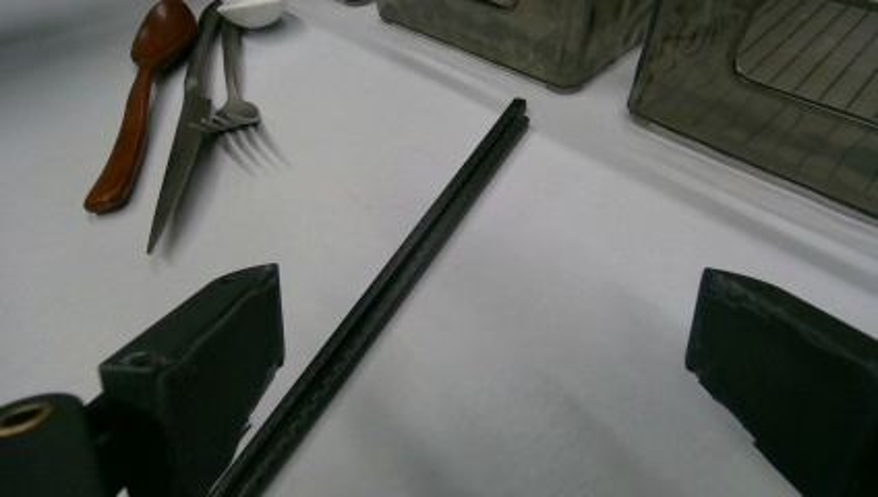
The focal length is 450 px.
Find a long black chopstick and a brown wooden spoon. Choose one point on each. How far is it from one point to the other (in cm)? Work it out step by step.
Long black chopstick: pixel (264, 471), depth ≈ 11.7 cm
Brown wooden spoon: pixel (168, 27), depth ≈ 26.9 cm
Gap across the image ≈ 22.4 cm
Depth gap = 26.9 − 11.7 = 15.2 cm
Distance = √(gap across the image² + depth gap²) = √(22.4² + 15.2²) = 27.1 cm
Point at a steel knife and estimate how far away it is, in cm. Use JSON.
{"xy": [195, 102], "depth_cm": 23.1}
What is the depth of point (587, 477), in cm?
11.1
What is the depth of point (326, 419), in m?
0.126
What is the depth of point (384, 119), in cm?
21.7
